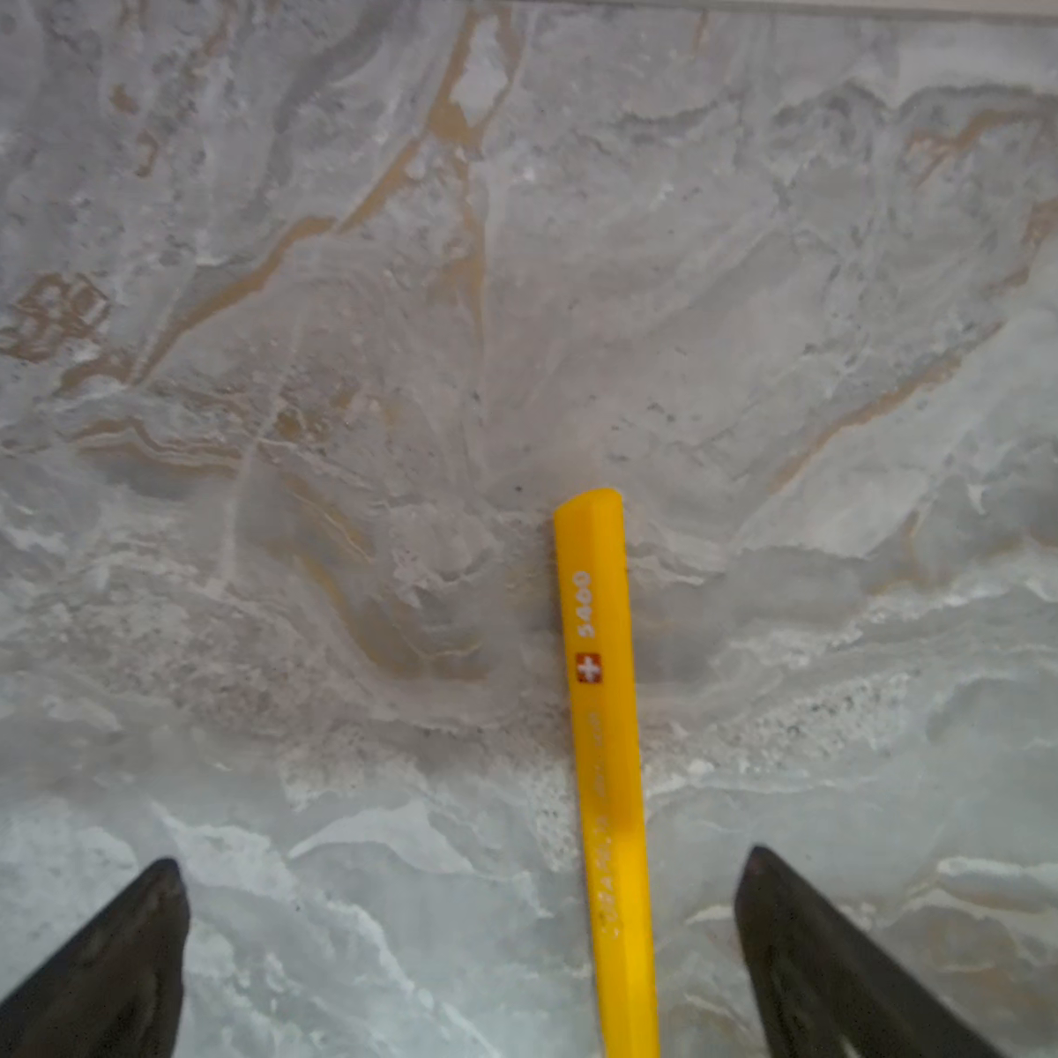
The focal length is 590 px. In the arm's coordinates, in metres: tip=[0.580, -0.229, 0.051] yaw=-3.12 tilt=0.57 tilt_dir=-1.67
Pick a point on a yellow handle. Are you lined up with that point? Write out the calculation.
Yellow handle: at (603, 732)
Spot straight below the gripper: (451, 813)
Error right in the image ≈ 0.029 m
Error up in the image ≈ 0.017 m
Image right, in the arm's axes = (cos(yaw), sin(yaw)) = (cos(-3.12), sin(-3.12)) = (-1.000, -0.022)
Image up, in the arm's axes = (-sin(yaw), cos(yaw)) = (0.022, -1.000)
Move = error right * image right + error up * image up = 0.029 * (-1.000, -0.022) + 0.017 * (0.022, -1.000) = (-0.029, -0.018) m
Target = tip + move = (0.580, -0.229) + (-0.029, -0.018) = (0.551, -0.247) m
Length of the move = sqrt((-0.029)^2 + (-0.018)^2) = 0.034 m
Lined up (within 0.02 m)? 0.034 >= 0.02, so no
